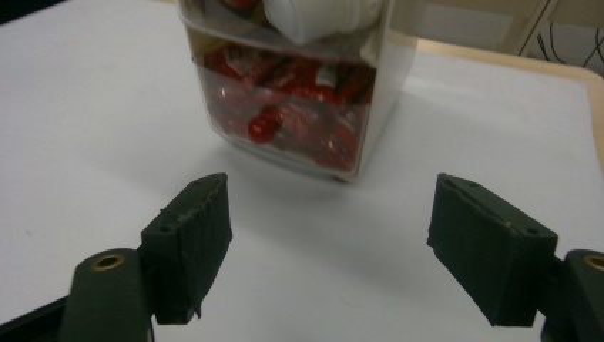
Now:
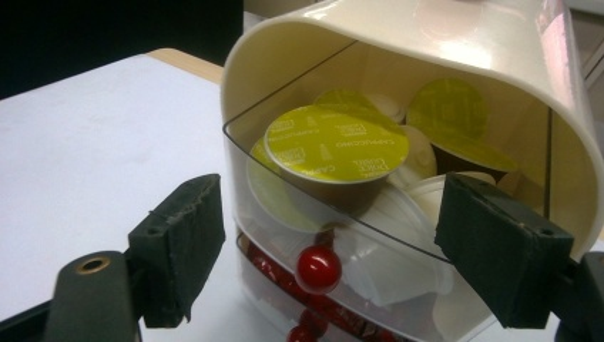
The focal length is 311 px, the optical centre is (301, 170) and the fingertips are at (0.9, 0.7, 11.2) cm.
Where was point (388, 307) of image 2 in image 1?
[314, 43]
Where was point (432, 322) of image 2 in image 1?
[359, 56]
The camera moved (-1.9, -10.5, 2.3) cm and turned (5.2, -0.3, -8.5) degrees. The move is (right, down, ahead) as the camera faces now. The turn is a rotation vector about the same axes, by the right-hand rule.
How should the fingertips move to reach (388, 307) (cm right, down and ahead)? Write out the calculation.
Match in image 1: (314, 43)
Lens distortion: small
With the camera's turn undone = (314, 43) rotated by (-5.2, 0.3, 8.5) degrees = (331, 78)
Parallax in y = 78 - 307 = -229 px
Pixels from centre = 78 - 170 = -92 px
Depth = (focal length * move down - pixels from centre * move ahead) / parallax = (311 * (-10.5) - (-92) * 2.3) / (-229) = (-3265.5 - (-211.6)) / (-229) = -3053.9 / (-229) = 13.3 cm
Right of the camera = (x - centre x) * depth / focal length = (388 - 301) * 13.3 / 311 = 3.7 cm
Down from the camera = (y - centre y) * depth / focal length = (307 - 170) * 13.3 / 311 = 5.9 cm
From the fingertips = (right, down, depth) - fingertips = (3.7, 5.9, 13.3) - (0.9, 0.7, 11.2) = (2.8, 5.2, 2.1) cm
Between the fingers? no
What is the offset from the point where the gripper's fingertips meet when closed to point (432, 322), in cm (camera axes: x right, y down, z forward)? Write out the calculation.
Match in image 1: (359, 56)
Lens distortion: small
With the camera's turn undone = (359, 56) rotated by (-5.2, 0.3, 8.5) degrees = (373, 96)
Parallax in y = 96 - 322 = -226 px
Pixels from centre = 96 - 170 = -74 px
Depth = (focal length * move down - pixels from centre * move ahead) / parallax = (311 * (-10.5) - (-74) * 2.3) / (-226) = (-3265.5 - (-170.2)) / (-226) = -3095.3 / (-226) = 13.7 cm
Right of the camera = (x - centre x) * depth / focal length = (432 - 301) * 13.7 / 311 = 5.8 cm
Down from the camera = (y - centre y) * depth / focal length = (322 - 170) * 13.7 / 311 = 6.7 cm
From the fingertips = (right, down, depth) - fingertips = (5.8, 6.7, 13.7) - (0.9, 0.7, 11.2) = (4.9, 6.0, 2.5) cm
Between the fingers? no
